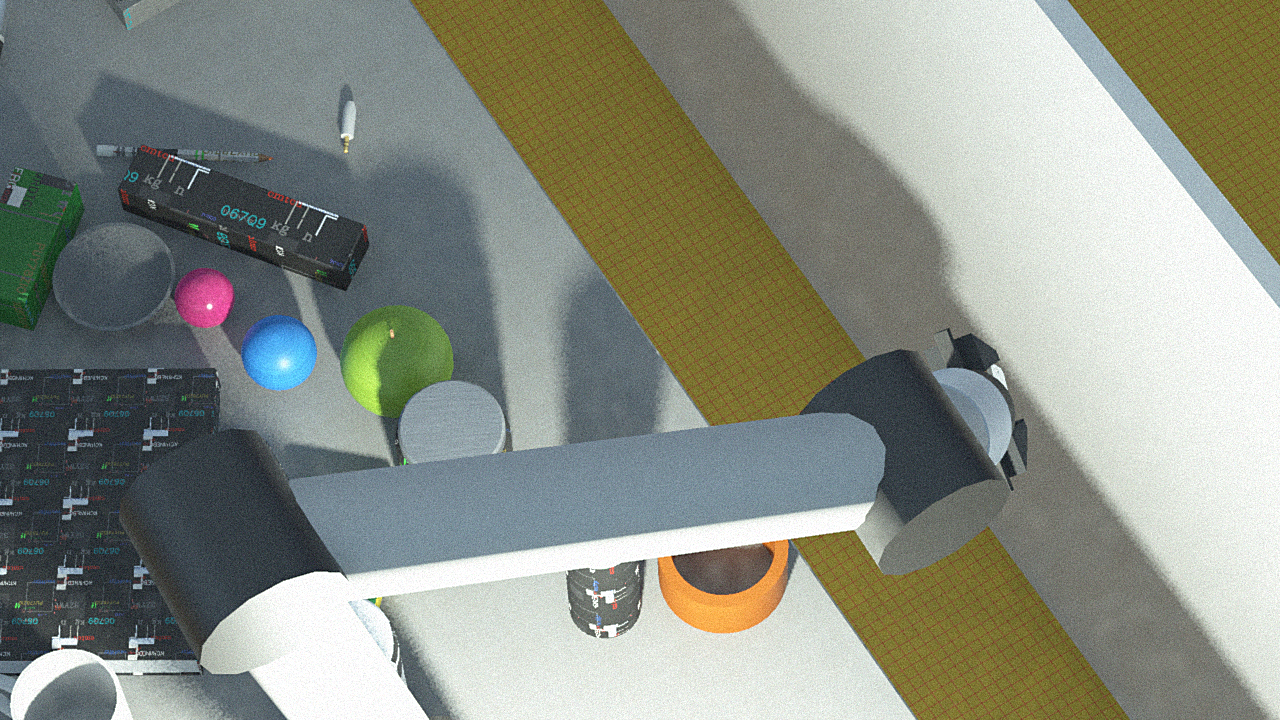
Q: What's the z-distance of the box seen at (33, 240) from the camera?
1) 13.56m 2) 2.96m 3) 6.34m 4) 29.00m
A: 2) 2.96m
Q: Depth order question: does the spot at pixel (1247, 483) come after the spot at pixel (218, 500) going away from the camera?
1) Yes 2) No
A: 1) Yes
Q: is the camera less than 5m away from the ball seen at (279, 352)
1) No 2) Yes
A: 2) Yes
Q: For this image, determine the depth of the spot at pixel (94, 470).
1) 2.89m 2) 6.02m 3) 1.39m
A: 1) 2.89m
Q: Along the viewing direction, how far away is the book seen at (75, 508)?
1) 9.88m 2) 4.34m 3) 6.55m 4) 2.88m
A: 4) 2.88m
Q: The spot at pixel (75, 707): more than 1.7m from the lens or not?
1) No 2) Yes
A: 2) Yes
Q: what is distance of the spot at pixel (267, 206) to the camera
1) 2.98m 2) 7.92m 3) 12.90m 4) 4.86m
A: 1) 2.98m
Q: What's the distance between the box seen at (33, 240) and the ball seen at (279, 352)?
1) 0.11m 2) 0.15m 3) 0.31m 4) 0.22m
A: 4) 0.22m
